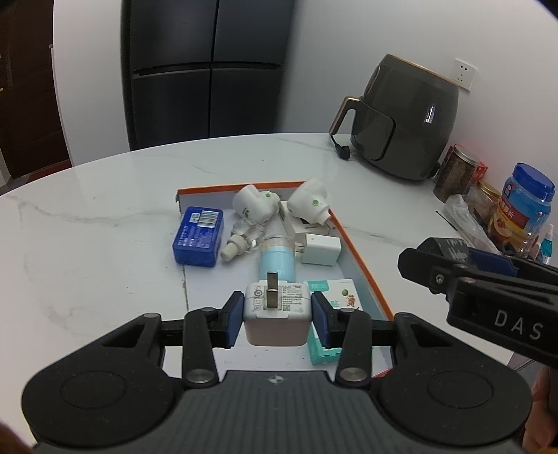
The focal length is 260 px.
Is the surface at 67,320 nearer the camera than the surface at 347,152, or is it the reverse?
Going with the surface at 67,320.
Locate a white plug charger and estimate the distance from the camera (millimetres).
277,314, 124 mm
Find the depth of the light blue cylinder. Roughly is fine.
The depth is 316 mm.
What's the camera's distance to the surface at 110,255? Roughly is fine.
332 mm.
Report the depth value at the small bottle at 241,238. Roughly is fine.
Depth: 354 mm.
Any teal box in view?
yes
